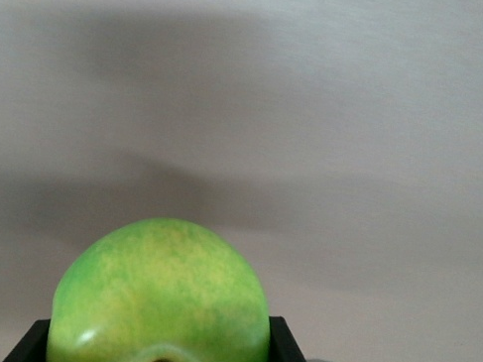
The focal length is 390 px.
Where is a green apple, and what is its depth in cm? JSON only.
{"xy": [160, 325], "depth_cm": 11.2}
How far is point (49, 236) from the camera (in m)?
0.274
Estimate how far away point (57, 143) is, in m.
0.248
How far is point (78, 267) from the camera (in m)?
0.128
